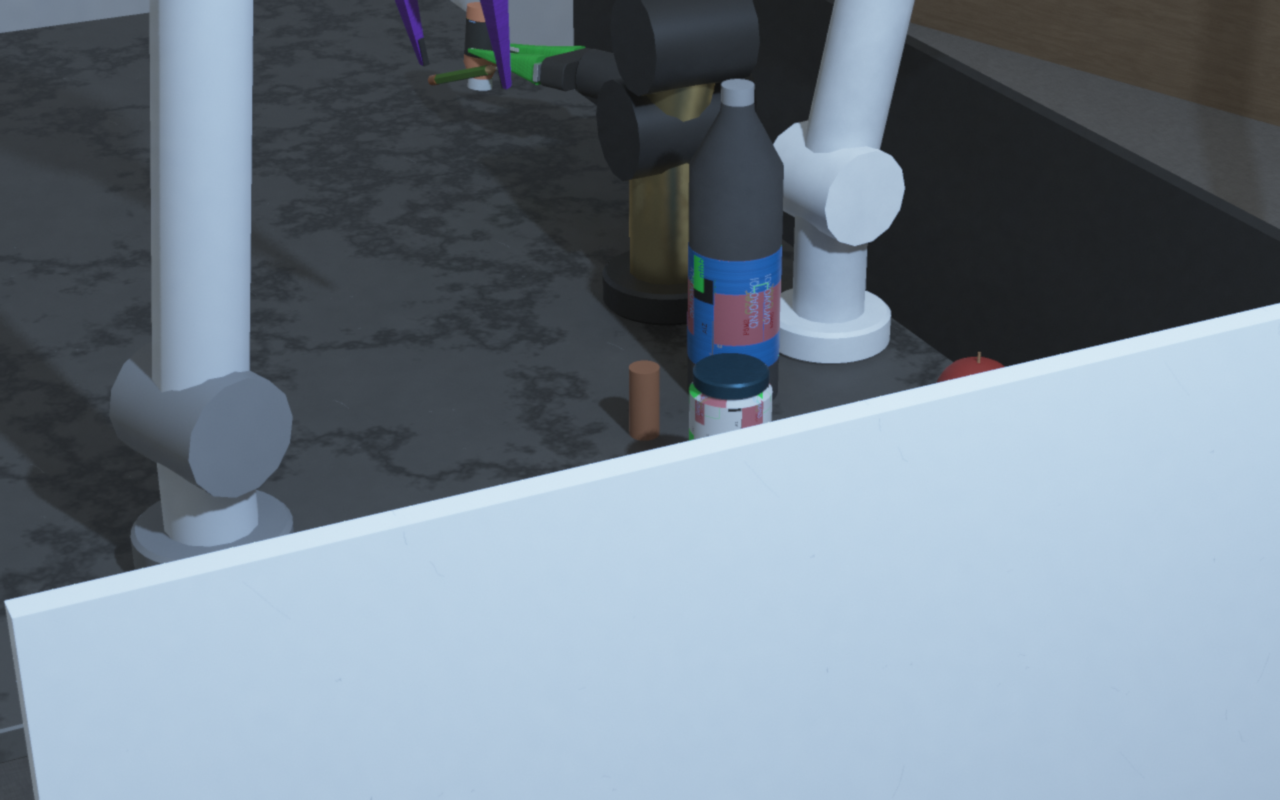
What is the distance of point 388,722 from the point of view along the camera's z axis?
1386mm

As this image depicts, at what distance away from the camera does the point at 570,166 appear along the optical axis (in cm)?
274.5

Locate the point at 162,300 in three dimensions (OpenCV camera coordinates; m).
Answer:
(-0.377, -0.079, 1.797)

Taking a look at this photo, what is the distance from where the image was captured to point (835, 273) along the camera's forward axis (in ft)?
7.342

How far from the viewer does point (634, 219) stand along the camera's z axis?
2336 mm

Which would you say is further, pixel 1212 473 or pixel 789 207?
pixel 789 207

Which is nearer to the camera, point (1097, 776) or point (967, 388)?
point (967, 388)

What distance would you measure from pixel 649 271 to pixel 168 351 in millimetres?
666

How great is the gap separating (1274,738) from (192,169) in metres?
0.947

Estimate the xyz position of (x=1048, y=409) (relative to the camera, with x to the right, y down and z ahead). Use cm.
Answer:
(27.3, 0.6, 152.1)

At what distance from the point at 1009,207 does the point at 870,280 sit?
0.355m

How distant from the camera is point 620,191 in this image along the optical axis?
2672mm

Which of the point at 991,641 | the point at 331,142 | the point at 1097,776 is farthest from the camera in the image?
the point at 331,142

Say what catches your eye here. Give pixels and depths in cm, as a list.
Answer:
- cylinder [644, 400]: 209.8 cm
- pencil [461, 74]: 195.4 cm

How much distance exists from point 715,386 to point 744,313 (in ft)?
0.779

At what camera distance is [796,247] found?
225.4cm

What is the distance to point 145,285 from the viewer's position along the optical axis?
2.436 meters

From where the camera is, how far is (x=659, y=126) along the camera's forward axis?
7.381 ft
